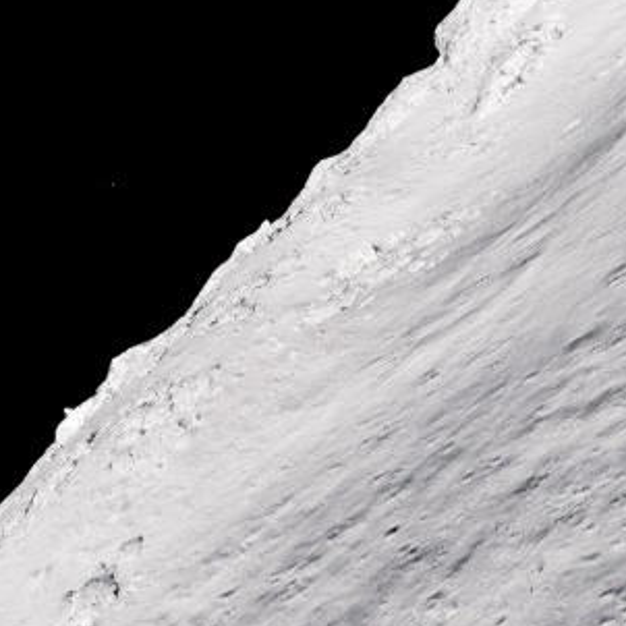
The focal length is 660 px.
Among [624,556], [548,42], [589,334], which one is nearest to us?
[624,556]

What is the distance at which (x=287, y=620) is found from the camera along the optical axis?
14394 millimetres

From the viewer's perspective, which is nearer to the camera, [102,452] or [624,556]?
[624,556]

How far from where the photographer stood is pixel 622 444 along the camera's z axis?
10718mm

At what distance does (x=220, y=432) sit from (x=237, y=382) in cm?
374

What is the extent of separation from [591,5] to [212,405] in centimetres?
4254

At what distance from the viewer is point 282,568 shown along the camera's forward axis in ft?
55.4

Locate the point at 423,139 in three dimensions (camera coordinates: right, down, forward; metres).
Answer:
(8.66, -13.53, 52.22)

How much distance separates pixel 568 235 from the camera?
71.3ft

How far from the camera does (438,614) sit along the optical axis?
412 inches

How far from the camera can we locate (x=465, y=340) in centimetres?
2073

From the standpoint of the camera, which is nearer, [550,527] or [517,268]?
[550,527]

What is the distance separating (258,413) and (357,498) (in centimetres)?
1316

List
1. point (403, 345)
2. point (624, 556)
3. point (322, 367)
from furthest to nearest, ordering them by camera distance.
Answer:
point (322, 367) > point (403, 345) > point (624, 556)

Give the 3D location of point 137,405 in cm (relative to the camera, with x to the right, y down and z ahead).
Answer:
(-1049, 554, 3952)

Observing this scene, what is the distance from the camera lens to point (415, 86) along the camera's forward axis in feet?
220

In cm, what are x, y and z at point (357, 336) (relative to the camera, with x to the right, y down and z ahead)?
(200, 110, 3003)

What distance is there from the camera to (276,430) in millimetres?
27370

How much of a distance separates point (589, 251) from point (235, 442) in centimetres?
1676

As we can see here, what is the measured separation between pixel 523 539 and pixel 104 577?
20.6 metres

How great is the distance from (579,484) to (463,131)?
1602 inches

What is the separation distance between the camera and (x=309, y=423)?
25554 millimetres

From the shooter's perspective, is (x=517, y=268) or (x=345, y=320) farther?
(x=345, y=320)
